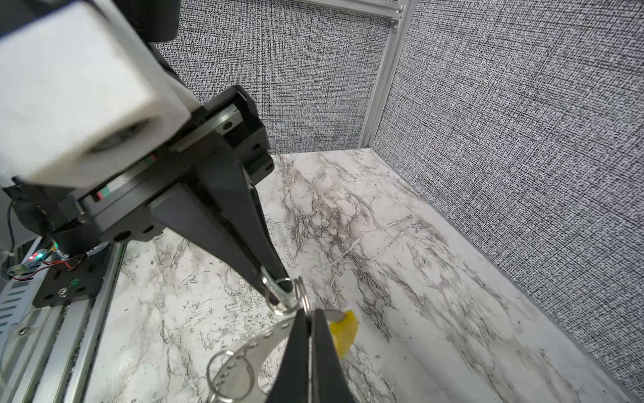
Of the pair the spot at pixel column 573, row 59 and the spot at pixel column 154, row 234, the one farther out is the spot at pixel column 573, row 59.
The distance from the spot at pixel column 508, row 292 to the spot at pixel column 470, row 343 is 0.165 meters.
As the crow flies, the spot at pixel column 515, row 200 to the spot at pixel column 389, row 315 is 0.372 meters.
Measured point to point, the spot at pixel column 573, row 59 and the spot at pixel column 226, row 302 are 0.694 meters apart.
